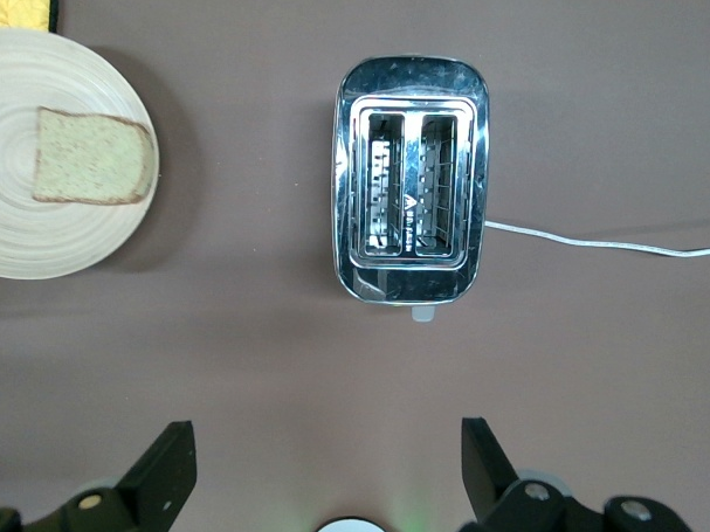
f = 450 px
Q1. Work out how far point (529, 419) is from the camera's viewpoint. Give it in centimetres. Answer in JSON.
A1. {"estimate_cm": 67.8}

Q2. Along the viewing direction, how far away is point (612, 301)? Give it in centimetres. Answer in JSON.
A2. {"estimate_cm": 64.4}

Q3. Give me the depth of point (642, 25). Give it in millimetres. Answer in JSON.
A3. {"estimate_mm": 579}

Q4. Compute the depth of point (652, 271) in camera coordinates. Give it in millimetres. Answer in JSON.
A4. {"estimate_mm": 635}

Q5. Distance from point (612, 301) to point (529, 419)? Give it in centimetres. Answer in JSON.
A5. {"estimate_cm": 21.3}

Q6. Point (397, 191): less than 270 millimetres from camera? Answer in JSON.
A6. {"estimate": false}

